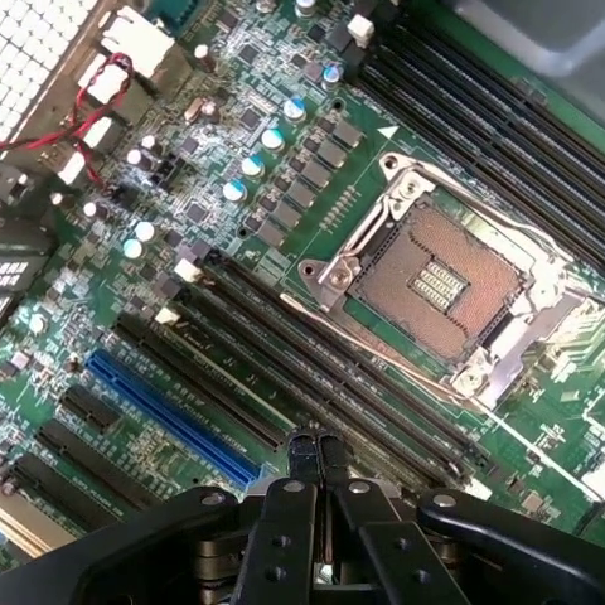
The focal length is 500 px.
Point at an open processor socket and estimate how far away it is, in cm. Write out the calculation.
Location: (443, 284)
Edges: (358, 226), (534, 342)
Size in the image = √((534 − 358)² + (342 − 226)²) = 211 px
Physical size ≈ 8.5 cm
Distance = focal length × physical size ÷ size in the image = 500 × 8.5 ÷ 211 = 20.1 cm
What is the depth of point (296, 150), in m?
0.209
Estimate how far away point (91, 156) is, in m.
0.207
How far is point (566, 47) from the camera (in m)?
0.182
